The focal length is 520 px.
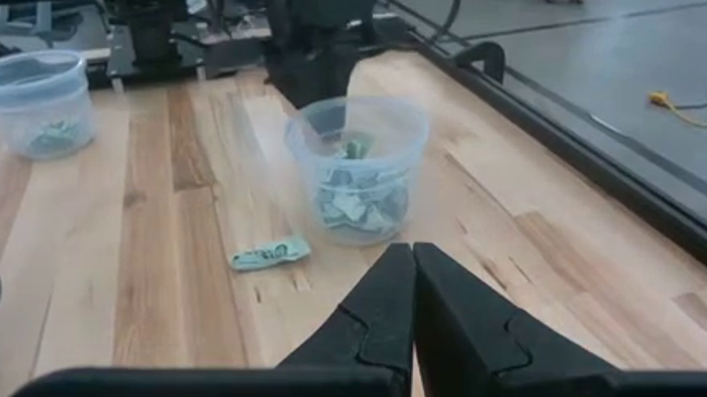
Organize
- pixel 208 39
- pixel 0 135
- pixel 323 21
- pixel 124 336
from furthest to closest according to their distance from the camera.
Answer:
pixel 208 39, pixel 0 135, pixel 323 21, pixel 124 336

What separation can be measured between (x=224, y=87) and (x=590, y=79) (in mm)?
2658

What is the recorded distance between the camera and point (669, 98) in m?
2.589

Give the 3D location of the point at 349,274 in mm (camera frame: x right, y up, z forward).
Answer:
(-3, -54, 382)

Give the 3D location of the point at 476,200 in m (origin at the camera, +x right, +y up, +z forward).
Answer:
(0.107, -0.001, 0.452)

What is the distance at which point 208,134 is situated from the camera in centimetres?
56.7

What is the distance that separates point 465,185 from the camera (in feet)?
1.538

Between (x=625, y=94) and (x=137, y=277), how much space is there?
2832 millimetres

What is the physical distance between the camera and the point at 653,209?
0.411 m

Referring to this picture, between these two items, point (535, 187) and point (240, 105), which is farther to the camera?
point (240, 105)

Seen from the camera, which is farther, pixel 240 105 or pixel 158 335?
pixel 240 105

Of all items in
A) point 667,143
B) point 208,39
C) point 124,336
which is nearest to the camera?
point 124,336

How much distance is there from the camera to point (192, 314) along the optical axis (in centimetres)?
35.6

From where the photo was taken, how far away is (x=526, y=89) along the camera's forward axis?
272.5 cm

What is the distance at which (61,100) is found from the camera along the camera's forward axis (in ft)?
1.690

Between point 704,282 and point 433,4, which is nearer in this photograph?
point 704,282

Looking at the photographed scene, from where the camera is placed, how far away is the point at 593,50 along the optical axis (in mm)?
3153

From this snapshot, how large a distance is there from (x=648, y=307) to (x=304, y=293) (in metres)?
0.231

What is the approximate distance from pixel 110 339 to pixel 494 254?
27.1 cm

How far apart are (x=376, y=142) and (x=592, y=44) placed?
3347 mm

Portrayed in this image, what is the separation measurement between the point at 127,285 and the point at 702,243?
0.418 metres

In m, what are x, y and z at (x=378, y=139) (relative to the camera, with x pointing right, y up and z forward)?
(0.020, 0.049, 0.421)

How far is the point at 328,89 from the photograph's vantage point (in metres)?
0.443
